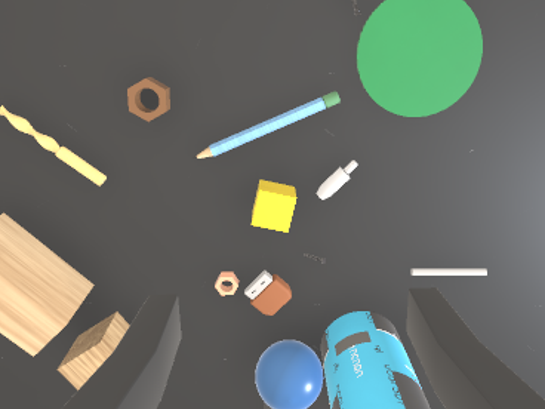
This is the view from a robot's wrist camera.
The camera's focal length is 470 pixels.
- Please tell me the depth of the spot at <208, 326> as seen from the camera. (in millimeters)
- 397 mm
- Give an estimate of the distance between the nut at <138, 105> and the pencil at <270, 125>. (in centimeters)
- 9.2 cm
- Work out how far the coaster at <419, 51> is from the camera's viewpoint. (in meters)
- 0.319 m
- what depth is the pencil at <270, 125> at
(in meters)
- 0.332 m
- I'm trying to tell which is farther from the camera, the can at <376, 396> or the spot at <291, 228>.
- the spot at <291, 228>
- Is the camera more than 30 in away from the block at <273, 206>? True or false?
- false
